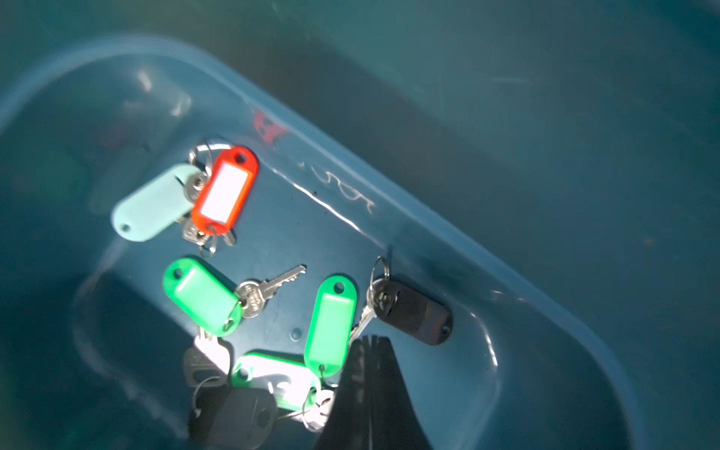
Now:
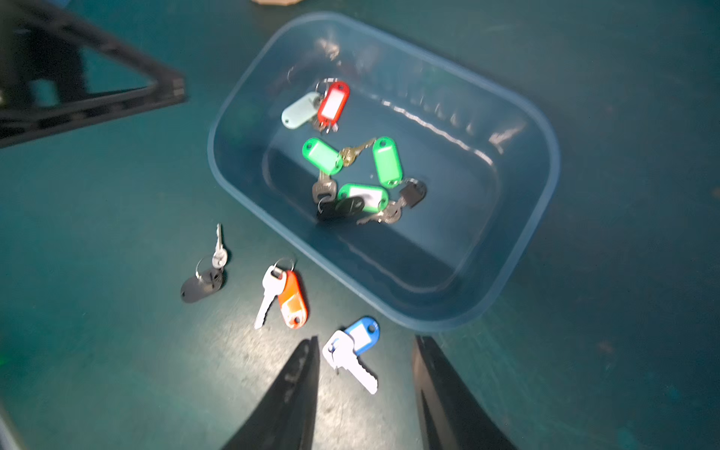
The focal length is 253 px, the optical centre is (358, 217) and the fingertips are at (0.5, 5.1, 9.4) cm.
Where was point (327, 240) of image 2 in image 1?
out of view
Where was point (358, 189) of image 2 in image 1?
[270, 364]
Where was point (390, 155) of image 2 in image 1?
[342, 314]
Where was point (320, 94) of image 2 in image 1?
[199, 171]
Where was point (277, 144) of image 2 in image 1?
[115, 263]
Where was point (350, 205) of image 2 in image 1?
[251, 411]
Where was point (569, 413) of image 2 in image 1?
out of view
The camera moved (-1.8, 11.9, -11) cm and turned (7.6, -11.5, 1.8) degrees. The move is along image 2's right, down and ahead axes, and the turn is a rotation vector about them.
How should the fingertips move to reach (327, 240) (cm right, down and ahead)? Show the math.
Match in image 1: out of view, so can't triangulate
Depth ~ 23.1 cm
Right of the camera ~ -2.9 cm
Down from the camera ~ 1.9 cm
Offset = (right, down, depth) - fingertips = (-2.9, 1.9, 23.1) - (0.5, 5.1, 9.4) = (-3.4, -3.2, 13.7) cm
Between the fingers? no
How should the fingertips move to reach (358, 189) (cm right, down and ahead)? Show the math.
Match in image 1: (270, 364)
Lens distortion: small
Without the rotation = (270, 364) rotated by (-7.6, 11.5, -1.8) degrees = (324, 406)
Disparity in y = 406 - 189 = 217 px
Pixels from centre = 406 - 217 = 189 px
Depth = (focal length * move down - pixels from centre * move ahead) / disparity = (253 * 11.9 - 189 * (-11)) / 217 = (3010.7 - (-2079)) / 217 = 5089.7 / 217 = 23.5 cm
Right of the camera = (x - centre x) * depth / focal length = (358 - 358) * 23.5 / 253 = 0.0 cm
Down from the camera = (y - centre y) * depth / focal length = (189 - 217) * 23.5 / 253 = -2.6 cm
Offset = (right, down, depth) - fingertips = (0.0, -2.6, 23.5) - (0.5, 5.1, 9.4) = (-0.5, -7.7, 14.1) cm
Between the fingers? no
